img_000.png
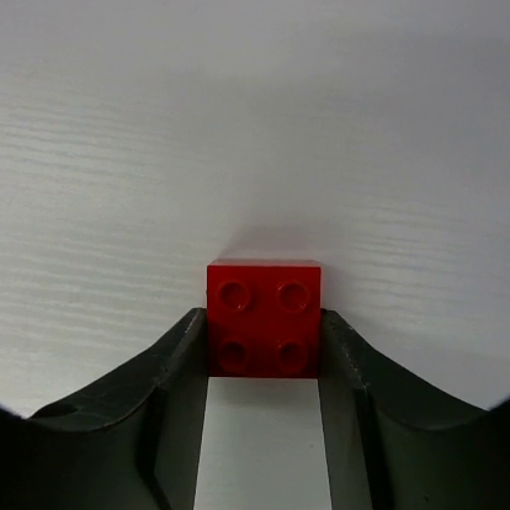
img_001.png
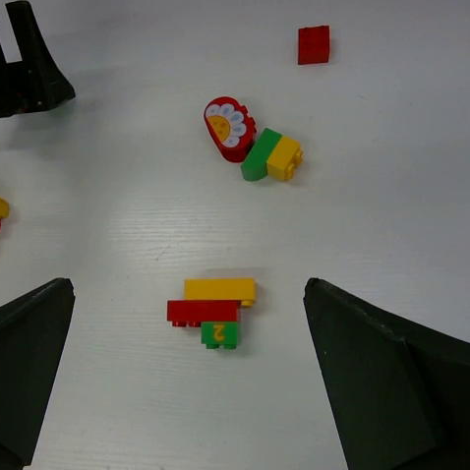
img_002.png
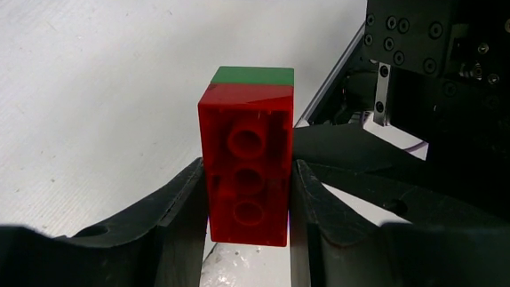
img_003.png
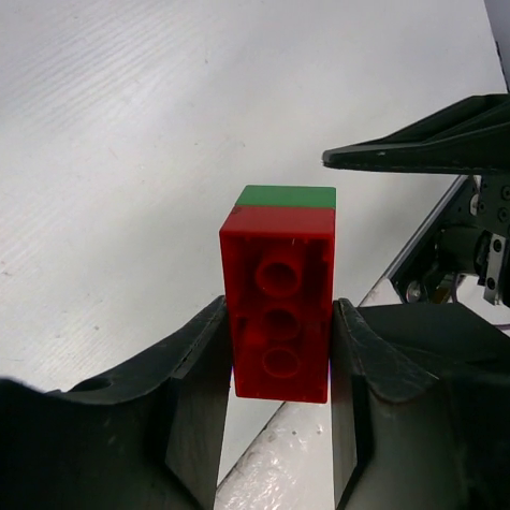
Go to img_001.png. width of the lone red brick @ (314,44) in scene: 3.1 centimetres
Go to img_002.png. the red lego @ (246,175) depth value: 12.8 centimetres
